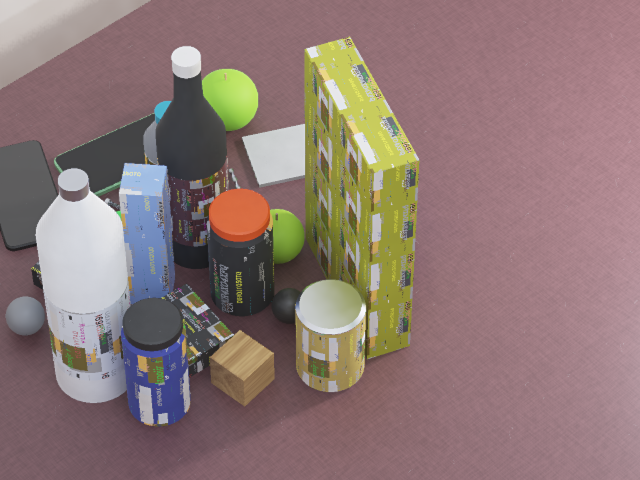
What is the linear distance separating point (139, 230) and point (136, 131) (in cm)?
28.5

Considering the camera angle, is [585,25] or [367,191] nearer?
[367,191]

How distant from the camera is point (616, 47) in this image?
281.6 centimetres

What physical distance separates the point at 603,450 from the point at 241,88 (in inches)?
24.19

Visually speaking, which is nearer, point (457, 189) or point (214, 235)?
point (214, 235)

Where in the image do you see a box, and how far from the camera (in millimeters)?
(147, 231), 2455 millimeters

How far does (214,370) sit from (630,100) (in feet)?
2.127

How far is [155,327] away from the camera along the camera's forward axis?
2348mm

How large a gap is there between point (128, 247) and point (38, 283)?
14.3 cm

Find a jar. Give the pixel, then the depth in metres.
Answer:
(156,362), 2.354 metres

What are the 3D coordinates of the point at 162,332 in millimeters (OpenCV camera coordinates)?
(-161, 94, 2343)

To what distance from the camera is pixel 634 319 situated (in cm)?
254.2

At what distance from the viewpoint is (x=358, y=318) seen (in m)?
2.404

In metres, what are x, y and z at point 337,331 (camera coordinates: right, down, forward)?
(0.018, 0.095, 2.394)

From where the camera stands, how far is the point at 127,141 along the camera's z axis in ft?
8.867

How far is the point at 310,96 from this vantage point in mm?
2416

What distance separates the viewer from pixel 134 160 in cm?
268.3

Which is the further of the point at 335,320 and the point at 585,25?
the point at 585,25

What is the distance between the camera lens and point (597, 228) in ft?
8.620
